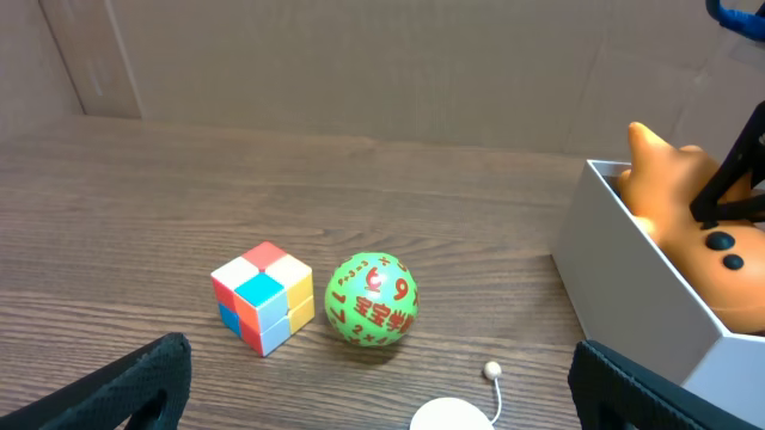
Operator: In the camera image, with column numbers increasing rightward, does the orange toy have a larger or smaller column number than the gripper? Return JSON.
Robot: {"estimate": "larger"}
Operator: Taking horizontal pixel position as a number rising toward the right, does the multicoloured cube at 264,281 score lower than the orange toy? Return JSON.
Robot: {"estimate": "yes"}
Operator: Relative to the multicoloured cube at 264,281, does the gripper go away from or toward it when sliding slightly left in the camera's view? Return JSON.
Robot: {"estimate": "toward"}
